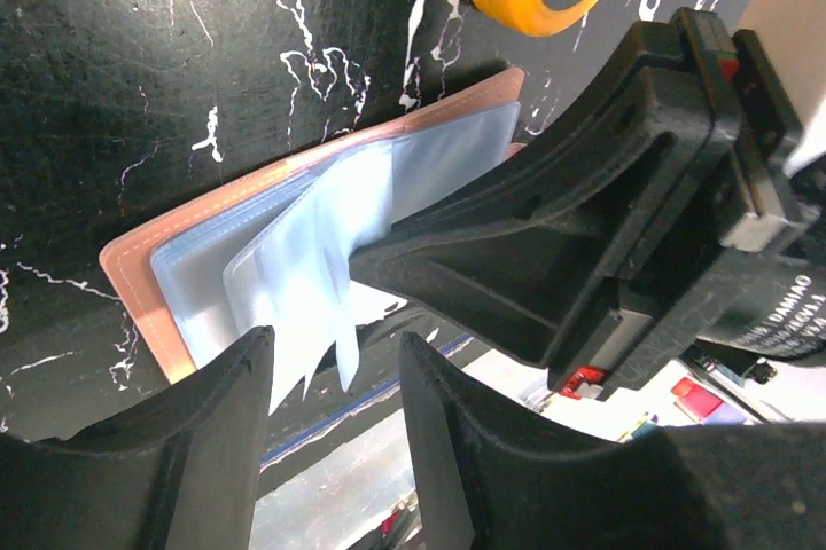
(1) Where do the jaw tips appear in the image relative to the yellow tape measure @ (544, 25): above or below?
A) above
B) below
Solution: B) below
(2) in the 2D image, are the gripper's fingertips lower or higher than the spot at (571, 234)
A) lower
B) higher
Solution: A) lower
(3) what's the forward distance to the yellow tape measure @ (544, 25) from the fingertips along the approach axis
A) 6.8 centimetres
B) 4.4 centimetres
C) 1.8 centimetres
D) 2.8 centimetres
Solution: A) 6.8 centimetres
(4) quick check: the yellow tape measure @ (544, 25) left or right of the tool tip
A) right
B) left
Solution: A) right
